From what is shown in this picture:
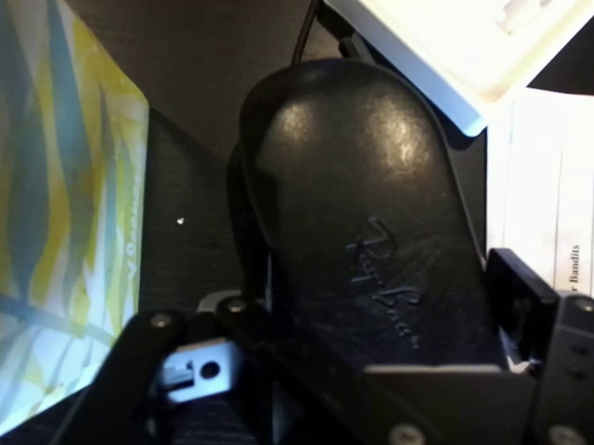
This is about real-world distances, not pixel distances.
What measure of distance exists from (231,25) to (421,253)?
13.7 cm

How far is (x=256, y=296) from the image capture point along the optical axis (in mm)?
127

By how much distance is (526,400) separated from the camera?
0.285 feet

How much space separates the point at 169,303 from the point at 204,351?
90 millimetres

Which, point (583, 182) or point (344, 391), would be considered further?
point (583, 182)

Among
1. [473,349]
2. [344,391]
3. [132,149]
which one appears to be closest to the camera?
[344,391]

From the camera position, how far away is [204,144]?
20.3 cm

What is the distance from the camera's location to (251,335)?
10.3 centimetres

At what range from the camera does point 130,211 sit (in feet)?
0.586

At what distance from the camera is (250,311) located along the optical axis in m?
0.116

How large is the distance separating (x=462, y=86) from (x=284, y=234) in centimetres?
10.4

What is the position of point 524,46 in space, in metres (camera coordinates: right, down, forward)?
(0.102, -0.080, 0.206)

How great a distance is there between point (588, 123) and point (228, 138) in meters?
0.165

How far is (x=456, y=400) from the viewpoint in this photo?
3.45 inches

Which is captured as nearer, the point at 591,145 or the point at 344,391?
the point at 344,391

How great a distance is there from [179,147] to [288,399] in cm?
13.5

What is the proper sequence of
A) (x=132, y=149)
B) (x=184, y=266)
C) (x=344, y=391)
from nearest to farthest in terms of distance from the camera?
1. (x=344, y=391)
2. (x=132, y=149)
3. (x=184, y=266)

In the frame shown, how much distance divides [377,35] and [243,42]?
0.198ft

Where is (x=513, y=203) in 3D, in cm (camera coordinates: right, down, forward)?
(9.7, -0.8, 20.4)

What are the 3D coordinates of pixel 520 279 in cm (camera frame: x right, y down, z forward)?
(6.7, 1.7, 13.8)

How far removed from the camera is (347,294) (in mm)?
142

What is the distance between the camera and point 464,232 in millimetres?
150

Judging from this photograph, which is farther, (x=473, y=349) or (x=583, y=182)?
(x=583, y=182)
